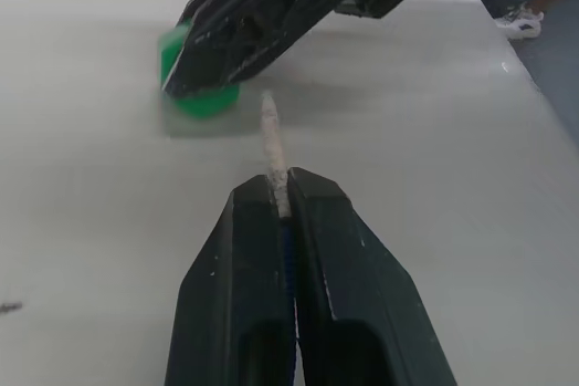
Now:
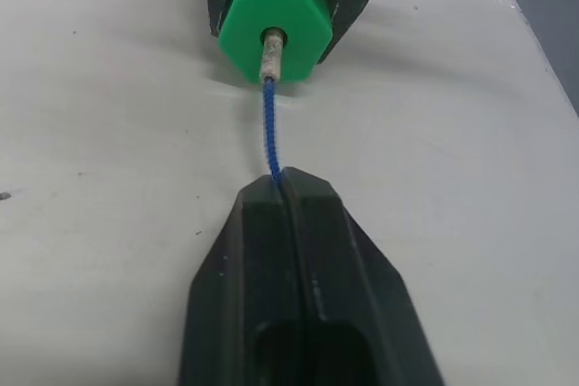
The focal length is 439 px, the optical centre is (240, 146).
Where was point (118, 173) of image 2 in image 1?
[123, 277]
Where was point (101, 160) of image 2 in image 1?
[108, 266]
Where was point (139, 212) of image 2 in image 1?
[139, 315]
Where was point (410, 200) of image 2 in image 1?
hidden
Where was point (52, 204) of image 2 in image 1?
[62, 310]
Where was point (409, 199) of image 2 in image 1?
hidden
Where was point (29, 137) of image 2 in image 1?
[49, 248]
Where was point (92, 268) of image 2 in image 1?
[91, 371]
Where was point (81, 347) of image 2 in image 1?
out of view
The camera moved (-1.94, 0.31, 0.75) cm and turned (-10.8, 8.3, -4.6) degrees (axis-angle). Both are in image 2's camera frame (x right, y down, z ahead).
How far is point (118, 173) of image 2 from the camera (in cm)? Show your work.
In image 1: (123, 277)
Lens distortion: small
Without the rotation = (123, 277) rotated by (10.8, -8.3, 4.6) degrees = (50, 183)
Disparity in x = 50 - 118 = -68 px
Pixels from centre = 50 - 240 = -190 px
Depth = (focal length × move right - pixels from centre × move ahead) / disparity = (439 × (-1.94) - (-190) × 0.75) / (-68) = (-851.66 - (-142.5)) / (-68) = -709.16 / (-68) = 10.4 cm
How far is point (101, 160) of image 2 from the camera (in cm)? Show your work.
In image 1: (108, 266)
Lens distortion: small
Without the rotation = (108, 266) rotated by (10.8, -8.3, 4.6) degrees = (34, 171)
Disparity in x = 34 - 101 = -67 px
Pixels from centre = 34 - 240 = -206 px
Depth = (focal length × move right - pixels from centre × move ahead) / disparity = (439 × (-1.94) - (-206) × 0.75) / (-67) = (-851.66 - (-154.5)) / (-67) = -697.16 / (-67) = 10.4 cm
